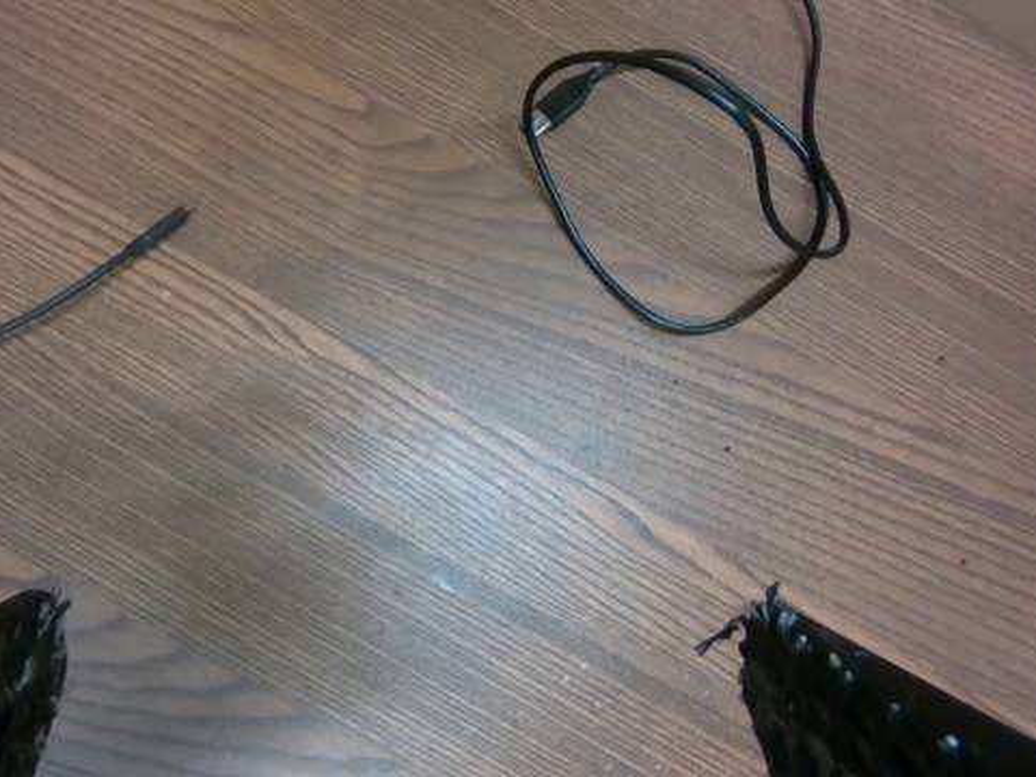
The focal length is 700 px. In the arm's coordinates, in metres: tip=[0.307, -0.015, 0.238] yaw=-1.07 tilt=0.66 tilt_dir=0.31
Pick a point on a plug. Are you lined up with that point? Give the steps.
Plug: at (562, 104)
Where the gripper would land if lowered vertically: (335, 554)
Gap right in the picture ~ 0.117 m
Gap up in the picture ~ 0.243 m
Picture right, in the arm's axes = (cos(yaw), sin(yaw)) = (cos(-1.07), sin(-1.07)) = (0.480, -0.877)
Picture up, in the arm's axes = (-sin(yaw), cos(yaw)) = (0.877, 0.480)
Move = gap right * picture right + gap up * picture up = 0.117 * (0.480, -0.877) + 0.243 * (0.877, 0.480) = (0.269, 0.014) m
Goal = tip + move = (0.307, -0.015) + (0.269, 0.014) = (0.576, -0.001) m
Length of the move = sqrt(0.269**2 + 0.014**2) = 0.269 m
Lined up (within 0.02 m)? 0.269 >= 0.02, so no
